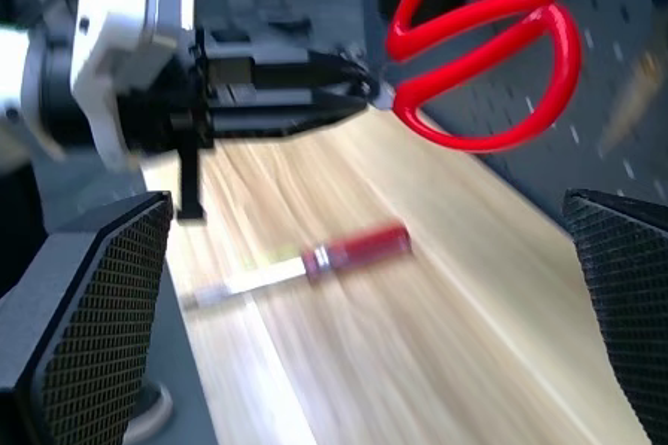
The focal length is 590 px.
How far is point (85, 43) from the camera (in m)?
0.187
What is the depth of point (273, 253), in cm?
47.1
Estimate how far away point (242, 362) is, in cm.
38.9
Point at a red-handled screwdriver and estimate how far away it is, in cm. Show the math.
Location: (351, 252)
Edges: (183, 306), (407, 234)
Apparent span = sqrt((407 - 183)**2 + (306 - 234)**2) = 235 px
Real span ~ 17.7 cm
Distance from the camera = focal length * real span / apparent span = 590 * 17.7 / 235 = 44.4 cm
